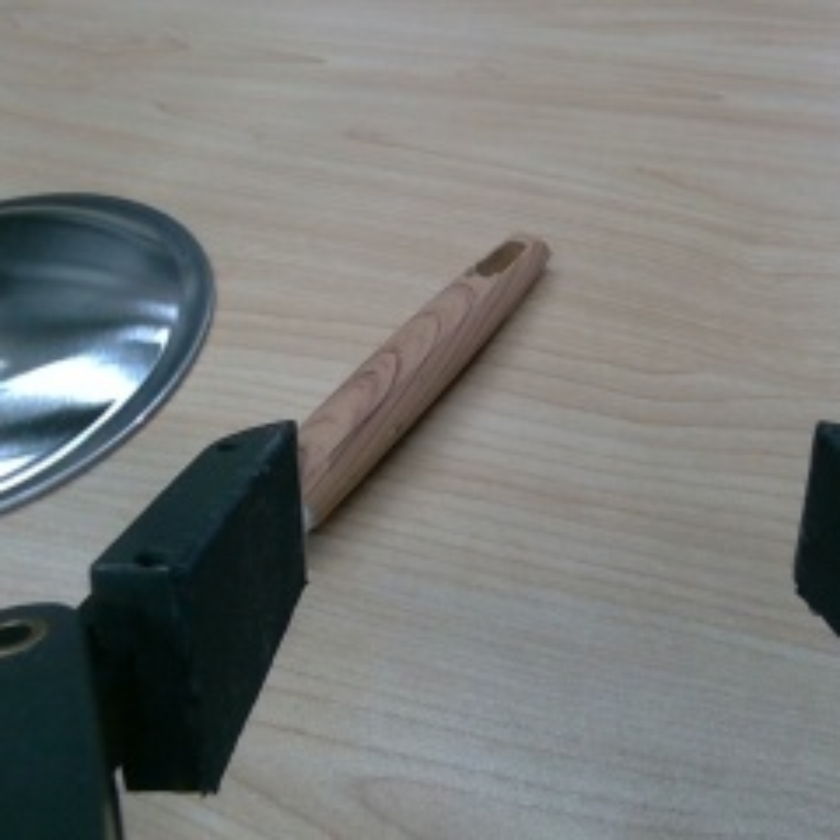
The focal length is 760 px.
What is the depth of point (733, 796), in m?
0.150
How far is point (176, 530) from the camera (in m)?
0.072
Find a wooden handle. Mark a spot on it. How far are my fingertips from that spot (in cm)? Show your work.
Where the fingertips would meet: pixel (545, 464), depth ~ 11.2 cm
Wooden handle: pixel (386, 393), depth ~ 19.4 cm
Forward = object depth - fingertip depth = 19.4 - 11.2 = 8.2 cm
Right of the fingertips ~ -3.4 cm
Down from the fingertips ~ -1.3 cm
Distance = sqrt(forward**2 + right**2 + down**2) = sqrt(8.2**2 + (-3.4)**2 + (-1.3)**2) = 9.0 cm
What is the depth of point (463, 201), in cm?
27.4
